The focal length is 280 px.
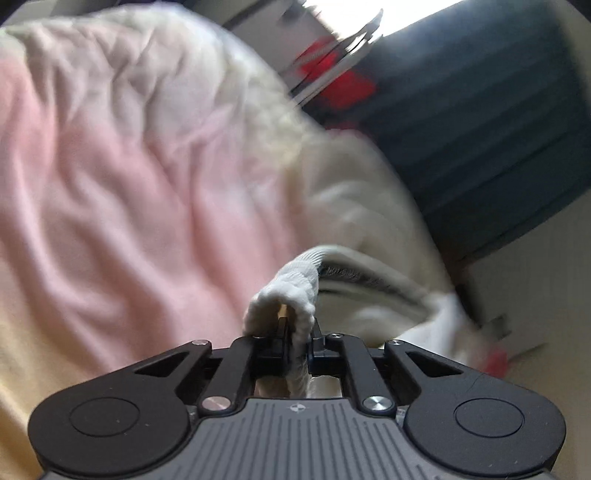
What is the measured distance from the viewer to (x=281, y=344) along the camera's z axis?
0.100 meters

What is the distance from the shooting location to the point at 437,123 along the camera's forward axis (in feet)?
4.682

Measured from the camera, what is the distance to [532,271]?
1.481 meters

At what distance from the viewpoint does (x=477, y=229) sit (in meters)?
1.799

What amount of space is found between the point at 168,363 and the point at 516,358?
176.0cm

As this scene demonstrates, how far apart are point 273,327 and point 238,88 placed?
372mm

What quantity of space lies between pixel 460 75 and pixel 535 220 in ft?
4.316

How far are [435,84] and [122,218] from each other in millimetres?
1800

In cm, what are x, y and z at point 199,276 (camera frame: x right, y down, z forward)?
(-6.9, 1.3, 17.9)

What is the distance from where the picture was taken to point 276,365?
0.309 ft

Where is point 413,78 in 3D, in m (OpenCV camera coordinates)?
(0.684, -1.076, 1.293)

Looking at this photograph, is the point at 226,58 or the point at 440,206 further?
the point at 440,206

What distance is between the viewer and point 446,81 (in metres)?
1.251

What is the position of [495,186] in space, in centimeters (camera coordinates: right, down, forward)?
(141.3, -51.7, 157.7)

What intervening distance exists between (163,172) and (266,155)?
0.190m

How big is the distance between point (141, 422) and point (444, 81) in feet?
6.191

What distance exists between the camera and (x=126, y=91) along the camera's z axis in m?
0.176

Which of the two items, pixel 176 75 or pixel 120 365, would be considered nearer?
pixel 120 365

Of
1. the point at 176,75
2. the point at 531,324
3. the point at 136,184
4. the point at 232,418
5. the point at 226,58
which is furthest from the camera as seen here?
the point at 531,324

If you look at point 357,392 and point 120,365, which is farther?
point 120,365

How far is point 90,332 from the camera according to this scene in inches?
3.99

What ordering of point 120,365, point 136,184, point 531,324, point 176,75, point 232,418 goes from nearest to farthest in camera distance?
point 232,418, point 120,365, point 136,184, point 176,75, point 531,324

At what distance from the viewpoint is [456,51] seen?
1112 mm
